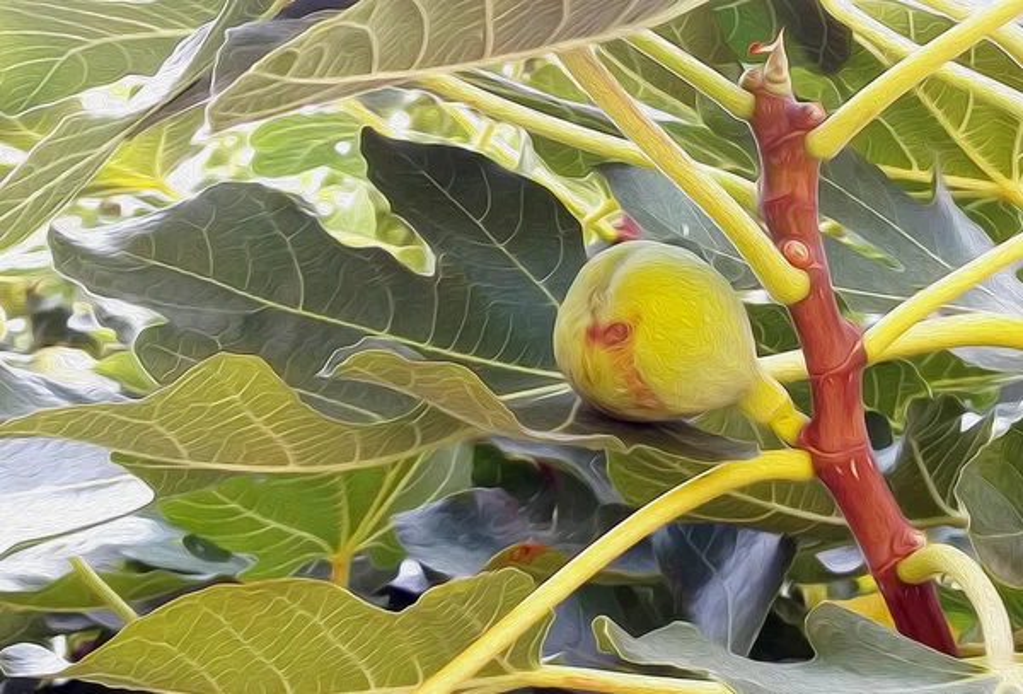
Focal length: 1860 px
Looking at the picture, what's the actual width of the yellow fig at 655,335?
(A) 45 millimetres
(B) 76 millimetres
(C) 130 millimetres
A
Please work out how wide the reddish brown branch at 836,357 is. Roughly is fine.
12 millimetres
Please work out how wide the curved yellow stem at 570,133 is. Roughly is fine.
5 millimetres
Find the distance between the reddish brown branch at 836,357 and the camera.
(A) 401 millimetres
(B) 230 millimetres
A
